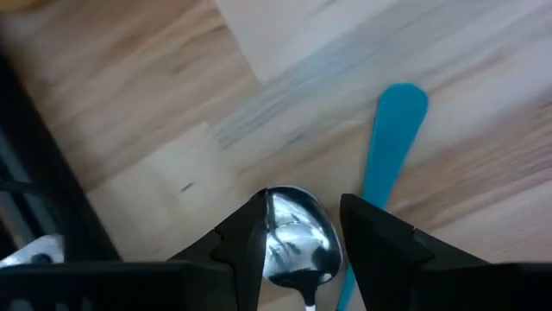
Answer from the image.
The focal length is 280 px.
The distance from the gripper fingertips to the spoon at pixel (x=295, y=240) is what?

15 mm

